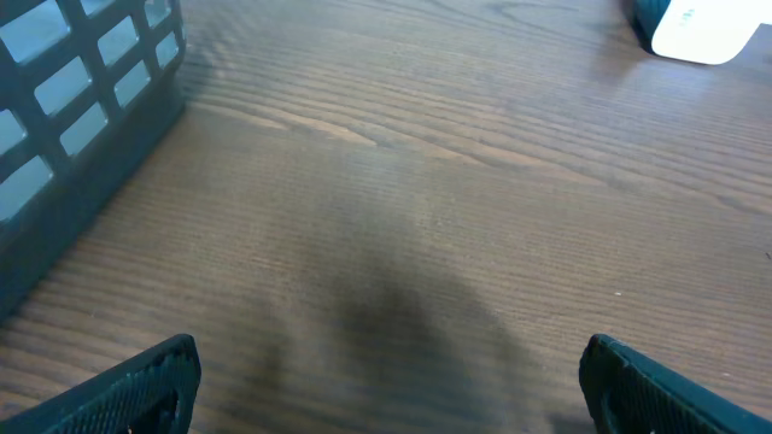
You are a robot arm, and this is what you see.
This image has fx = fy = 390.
What's the distance between the gripper's fingertips and the grey basket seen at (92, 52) (centimeters)?
16.9
